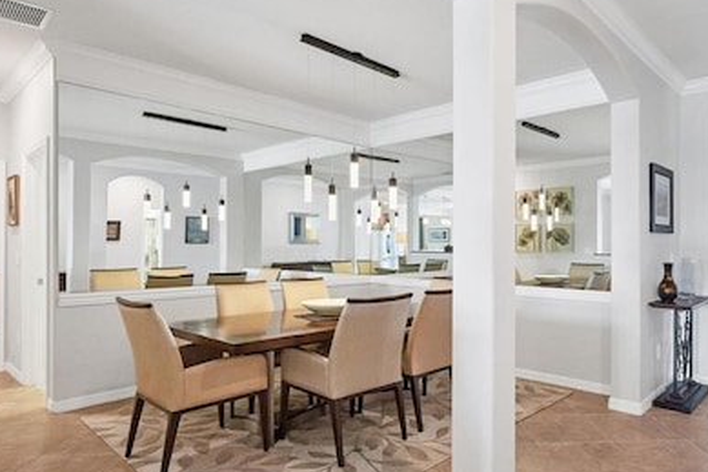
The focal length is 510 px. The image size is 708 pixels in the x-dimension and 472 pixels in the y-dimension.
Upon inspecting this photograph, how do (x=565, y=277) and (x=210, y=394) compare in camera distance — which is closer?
(x=210, y=394)

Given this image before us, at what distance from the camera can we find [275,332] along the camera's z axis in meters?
3.04

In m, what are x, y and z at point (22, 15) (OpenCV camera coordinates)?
(-2.02, -1.37, 3.50)

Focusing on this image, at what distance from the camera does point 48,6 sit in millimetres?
3372

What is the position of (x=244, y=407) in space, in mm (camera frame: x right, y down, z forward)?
(-767, 1251, 3816)

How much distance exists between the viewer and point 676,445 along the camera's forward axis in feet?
9.02

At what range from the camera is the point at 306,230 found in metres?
5.90

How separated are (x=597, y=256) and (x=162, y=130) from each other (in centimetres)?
446

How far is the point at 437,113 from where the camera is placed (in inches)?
208

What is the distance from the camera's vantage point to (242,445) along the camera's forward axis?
310 centimetres

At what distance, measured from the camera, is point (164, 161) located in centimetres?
497

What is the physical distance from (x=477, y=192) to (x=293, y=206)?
12.5 feet

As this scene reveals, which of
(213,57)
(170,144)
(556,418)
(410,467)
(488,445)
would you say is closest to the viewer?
(488,445)

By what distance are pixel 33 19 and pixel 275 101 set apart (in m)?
2.02

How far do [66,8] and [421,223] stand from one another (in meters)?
4.11

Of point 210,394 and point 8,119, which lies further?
point 8,119

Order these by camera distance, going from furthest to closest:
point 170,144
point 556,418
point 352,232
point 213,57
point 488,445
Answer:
point 352,232 → point 170,144 → point 213,57 → point 556,418 → point 488,445

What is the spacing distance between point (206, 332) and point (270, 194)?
9.11ft

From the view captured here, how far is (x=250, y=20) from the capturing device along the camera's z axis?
11.1ft

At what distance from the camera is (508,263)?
6.77 feet

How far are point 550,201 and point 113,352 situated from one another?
14.8 feet

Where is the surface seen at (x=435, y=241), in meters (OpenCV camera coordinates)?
(1.06, 0.07, 6.29)

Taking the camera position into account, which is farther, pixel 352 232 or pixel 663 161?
pixel 352 232
